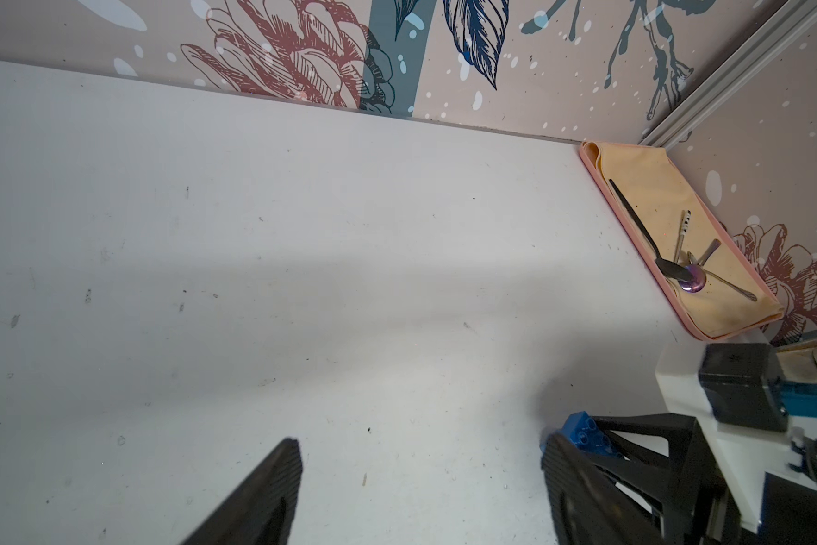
the blue lego brick at (580, 429) horizontal side vs hand:
right
fingertip plane to the blue lego brick at (580, 429) (centimeters):
11.1
